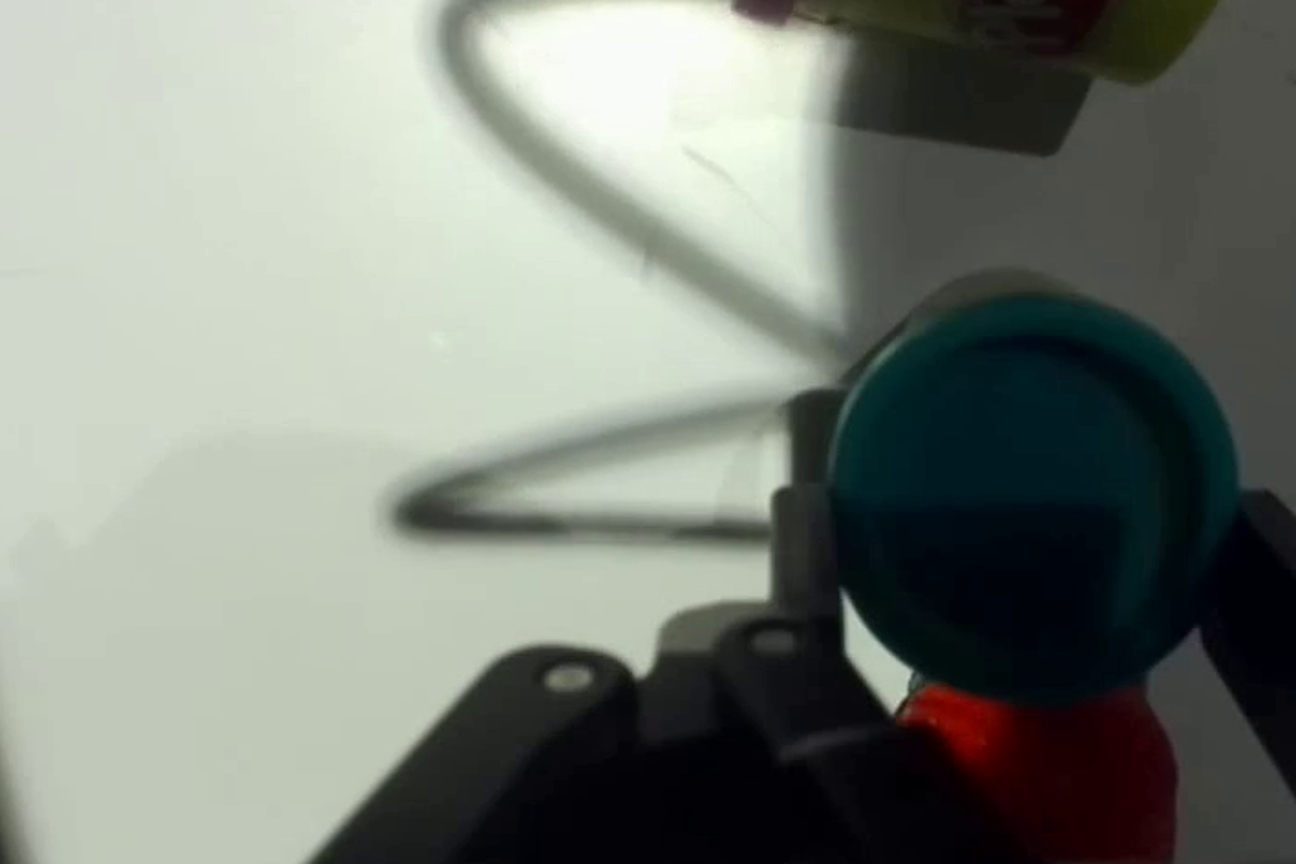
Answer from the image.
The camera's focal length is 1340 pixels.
> Would you say the teal-lidded pot is wider than 2 centimeters? Format: JSON
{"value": true}
> What depth does the camera see the teal-lidded pot at? Give it in cm. Format: JSON
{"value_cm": 16.1}
